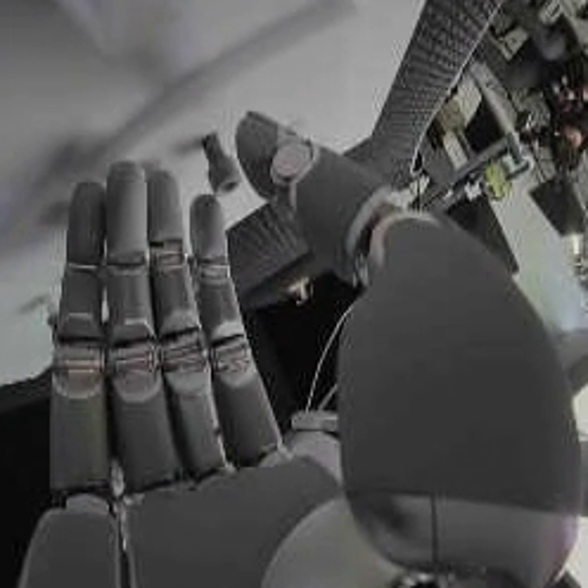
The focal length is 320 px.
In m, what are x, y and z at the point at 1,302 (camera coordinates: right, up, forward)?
(-0.151, -0.005, 0.123)

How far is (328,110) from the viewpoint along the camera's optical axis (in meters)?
0.167

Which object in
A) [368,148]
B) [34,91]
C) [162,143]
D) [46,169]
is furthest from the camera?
[368,148]

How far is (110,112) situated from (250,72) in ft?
0.165

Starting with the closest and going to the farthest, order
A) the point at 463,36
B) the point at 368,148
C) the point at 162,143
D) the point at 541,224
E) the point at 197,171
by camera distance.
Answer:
the point at 162,143 → the point at 197,171 → the point at 463,36 → the point at 368,148 → the point at 541,224

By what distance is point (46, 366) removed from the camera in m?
0.249

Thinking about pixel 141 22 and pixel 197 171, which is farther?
pixel 197 171

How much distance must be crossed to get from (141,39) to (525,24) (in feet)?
7.566

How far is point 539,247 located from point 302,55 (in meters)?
3.364

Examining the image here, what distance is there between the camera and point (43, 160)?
8.0 cm

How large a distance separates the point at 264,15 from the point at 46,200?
94 mm

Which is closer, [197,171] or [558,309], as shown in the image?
[197,171]

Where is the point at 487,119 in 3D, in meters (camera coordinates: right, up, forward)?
(0.812, 0.574, 1.110)

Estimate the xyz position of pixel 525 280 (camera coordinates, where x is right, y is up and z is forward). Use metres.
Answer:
(2.234, 0.079, 2.613)

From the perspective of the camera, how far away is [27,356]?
0.201m

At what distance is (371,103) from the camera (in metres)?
0.193

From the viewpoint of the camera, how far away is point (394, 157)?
14.84 inches

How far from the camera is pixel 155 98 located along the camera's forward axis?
9.1cm

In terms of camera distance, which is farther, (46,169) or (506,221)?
(506,221)

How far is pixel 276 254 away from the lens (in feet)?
1.569

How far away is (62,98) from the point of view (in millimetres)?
67

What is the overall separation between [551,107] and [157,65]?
293.3cm

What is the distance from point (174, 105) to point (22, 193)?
0.196ft
